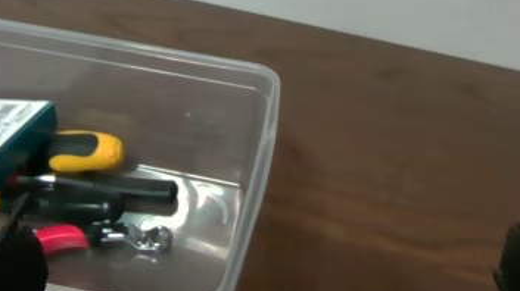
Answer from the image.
(1) How far does the camera sit from the container located at x=186, y=103? Answer in millimeters. Roughly is fine.
Solution: Around 329 millimeters.
(2) Which way should I jog the tool to line it up with the container located at x=186, y=103, left or right?
Solution: Left.
